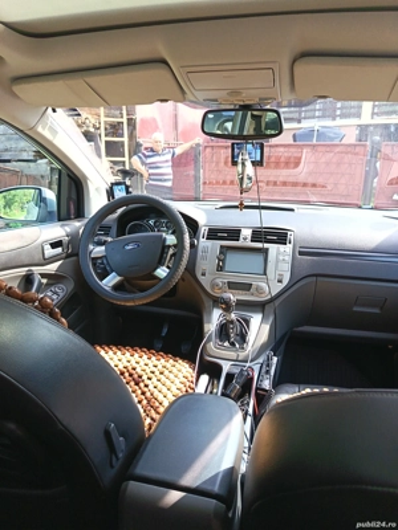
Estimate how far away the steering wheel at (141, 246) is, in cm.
126.9
